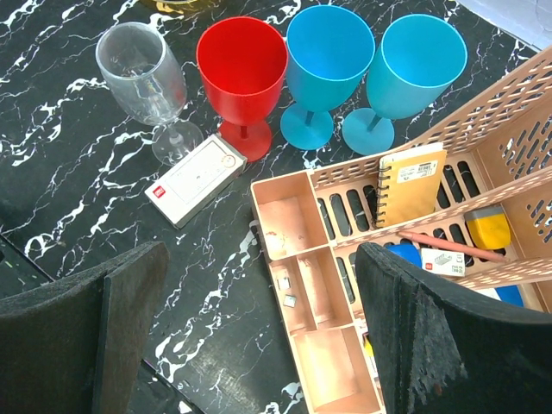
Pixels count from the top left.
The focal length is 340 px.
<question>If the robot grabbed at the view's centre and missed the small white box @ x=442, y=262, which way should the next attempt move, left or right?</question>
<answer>Right</answer>
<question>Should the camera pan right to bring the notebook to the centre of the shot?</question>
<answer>Yes</answer>
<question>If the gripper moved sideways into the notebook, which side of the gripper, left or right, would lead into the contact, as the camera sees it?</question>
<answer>Right</answer>
